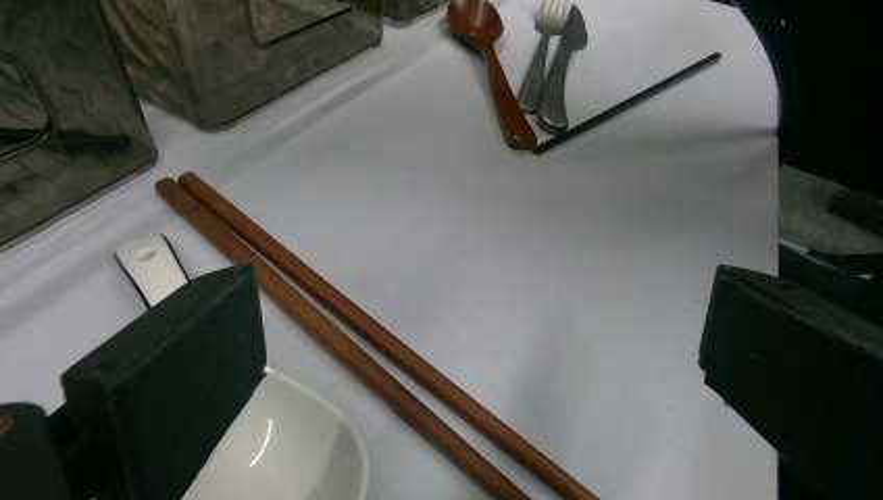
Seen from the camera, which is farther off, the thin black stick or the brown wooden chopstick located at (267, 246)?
The thin black stick.
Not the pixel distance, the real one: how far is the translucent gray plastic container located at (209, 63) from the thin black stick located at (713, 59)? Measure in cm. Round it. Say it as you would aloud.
Thirty-seven centimetres.
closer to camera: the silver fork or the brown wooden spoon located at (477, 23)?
The brown wooden spoon.
